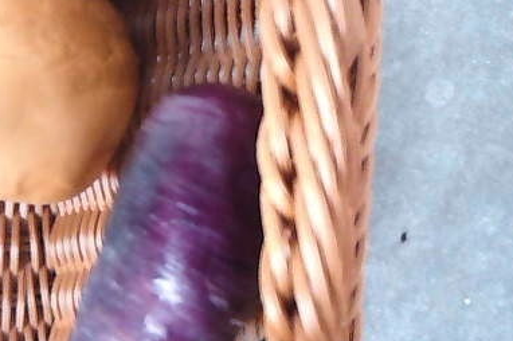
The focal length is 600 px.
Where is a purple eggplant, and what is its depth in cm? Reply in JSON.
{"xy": [172, 283], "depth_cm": 13.4}
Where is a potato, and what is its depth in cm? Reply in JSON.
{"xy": [20, 62], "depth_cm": 16.2}
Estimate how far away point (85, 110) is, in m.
0.174
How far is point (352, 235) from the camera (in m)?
0.106
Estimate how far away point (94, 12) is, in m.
0.179
